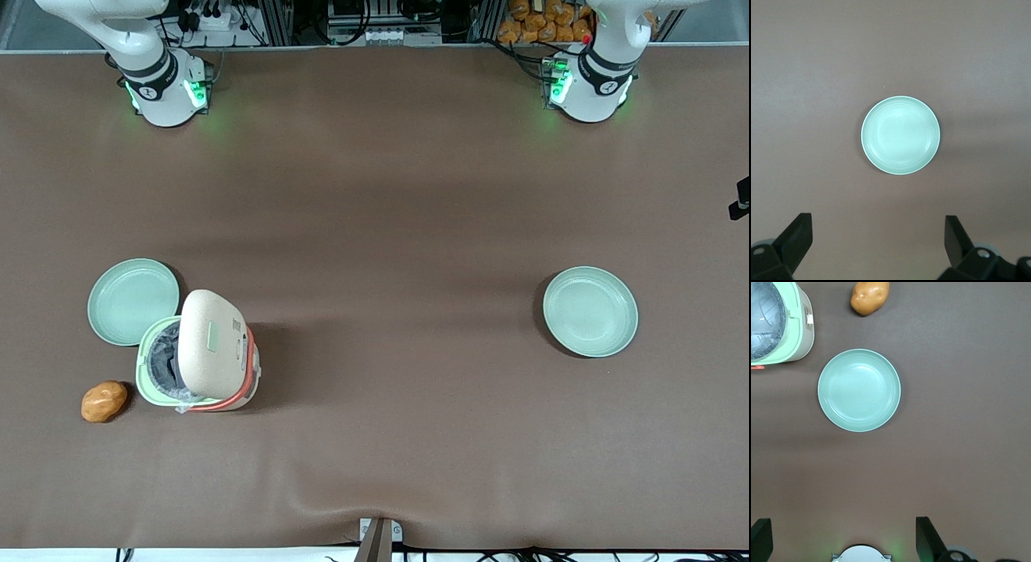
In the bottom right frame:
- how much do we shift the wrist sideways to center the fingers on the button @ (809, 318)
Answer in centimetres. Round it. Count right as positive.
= -9
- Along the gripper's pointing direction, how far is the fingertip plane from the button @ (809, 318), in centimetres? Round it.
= 35
